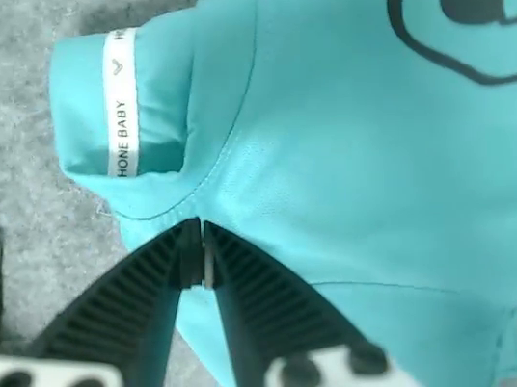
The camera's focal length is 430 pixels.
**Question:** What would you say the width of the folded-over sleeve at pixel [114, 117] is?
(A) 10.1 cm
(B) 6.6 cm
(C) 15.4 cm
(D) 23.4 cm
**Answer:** B

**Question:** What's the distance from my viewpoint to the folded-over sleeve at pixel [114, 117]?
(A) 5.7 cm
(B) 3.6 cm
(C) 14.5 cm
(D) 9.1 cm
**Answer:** C

